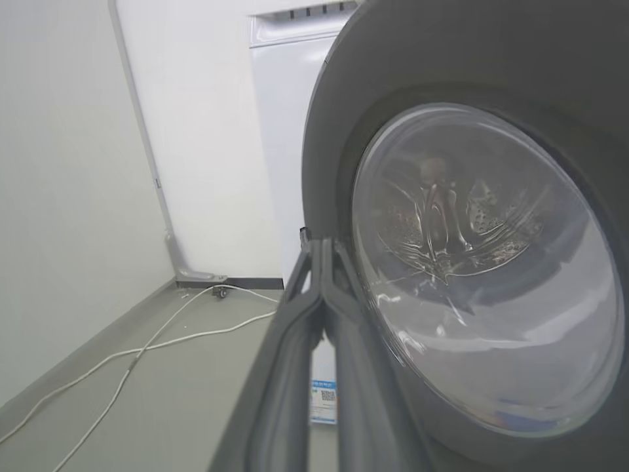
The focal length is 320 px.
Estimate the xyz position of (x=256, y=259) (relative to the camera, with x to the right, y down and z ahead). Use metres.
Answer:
(-0.224, 0.090, 1.273)

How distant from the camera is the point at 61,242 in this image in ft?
3.040

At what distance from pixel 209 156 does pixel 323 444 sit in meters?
0.950

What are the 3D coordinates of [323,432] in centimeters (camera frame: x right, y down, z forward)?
(1.9, 41.2, 67.9)

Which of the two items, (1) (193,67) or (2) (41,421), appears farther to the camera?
(1) (193,67)

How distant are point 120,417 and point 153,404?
77mm

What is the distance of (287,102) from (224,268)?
0.985 meters

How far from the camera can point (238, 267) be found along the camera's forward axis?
1315 millimetres

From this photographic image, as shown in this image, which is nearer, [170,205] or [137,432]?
[137,432]

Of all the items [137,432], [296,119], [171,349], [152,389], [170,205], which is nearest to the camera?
[296,119]

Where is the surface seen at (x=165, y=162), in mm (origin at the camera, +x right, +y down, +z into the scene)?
(-552, -274, 1221)

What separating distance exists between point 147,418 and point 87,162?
2.431ft

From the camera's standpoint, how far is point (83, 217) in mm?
987

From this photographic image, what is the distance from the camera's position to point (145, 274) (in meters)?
1.209

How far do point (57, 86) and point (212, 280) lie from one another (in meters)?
0.786

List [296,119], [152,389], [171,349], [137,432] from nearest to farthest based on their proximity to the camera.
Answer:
[296,119] < [137,432] < [152,389] < [171,349]

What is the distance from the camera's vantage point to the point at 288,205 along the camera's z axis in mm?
510

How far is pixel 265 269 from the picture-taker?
128.3 centimetres

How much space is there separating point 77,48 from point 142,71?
194 millimetres

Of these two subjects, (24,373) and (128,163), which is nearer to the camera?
(24,373)

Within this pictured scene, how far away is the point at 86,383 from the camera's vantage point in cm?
94.3

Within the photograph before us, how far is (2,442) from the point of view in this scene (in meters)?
0.772

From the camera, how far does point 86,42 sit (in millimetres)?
970
